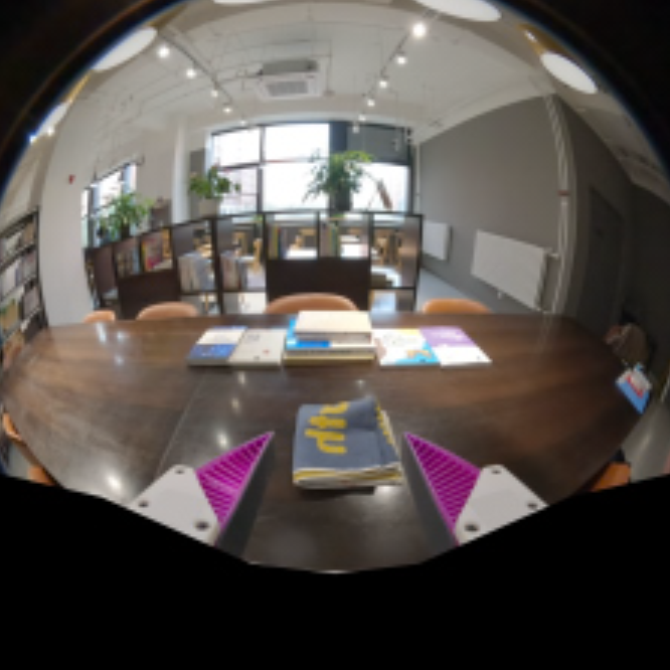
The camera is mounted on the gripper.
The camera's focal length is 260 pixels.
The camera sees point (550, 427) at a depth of 47cm.
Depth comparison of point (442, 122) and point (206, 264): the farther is point (442, 122).
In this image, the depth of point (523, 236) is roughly 238cm.
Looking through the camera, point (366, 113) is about 393cm away.
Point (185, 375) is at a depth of 68cm.
